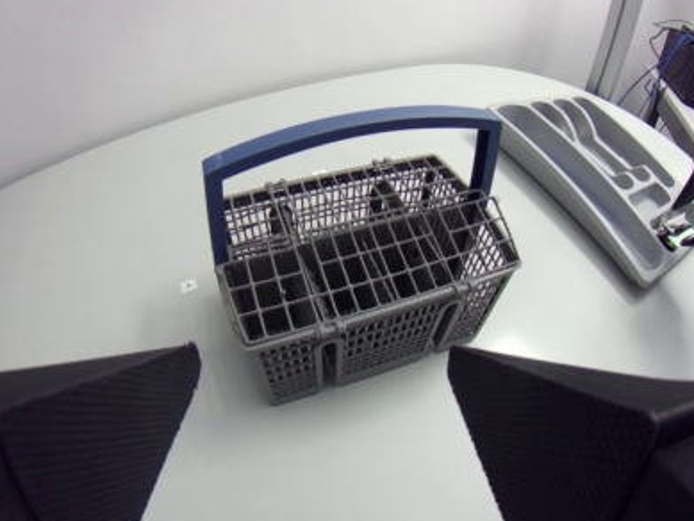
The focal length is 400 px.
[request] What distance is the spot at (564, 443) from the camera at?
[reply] Looks like 2.3 in.
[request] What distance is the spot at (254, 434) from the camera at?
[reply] Looks like 12.6 in.
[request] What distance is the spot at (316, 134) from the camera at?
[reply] Looks like 8.8 in.
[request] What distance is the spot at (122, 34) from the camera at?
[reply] Looks like 19.5 in.
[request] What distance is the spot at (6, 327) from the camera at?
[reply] Looks like 14.1 in.
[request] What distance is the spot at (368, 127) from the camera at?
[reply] Looks like 9.1 in.
